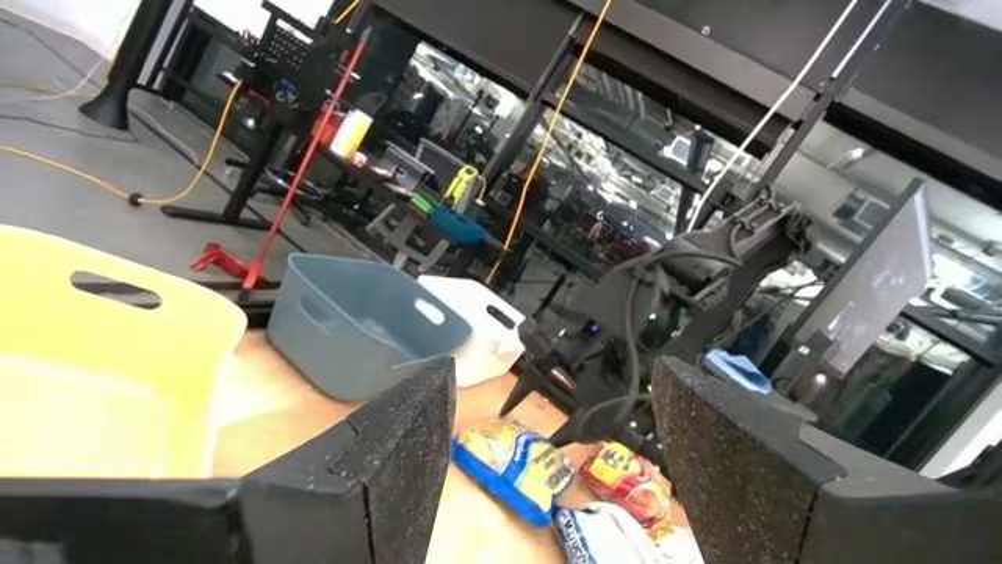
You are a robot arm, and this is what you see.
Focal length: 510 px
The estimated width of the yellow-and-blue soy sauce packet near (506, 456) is 105 mm.
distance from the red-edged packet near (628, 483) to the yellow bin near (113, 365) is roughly 506 mm
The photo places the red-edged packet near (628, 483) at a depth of 585 mm.
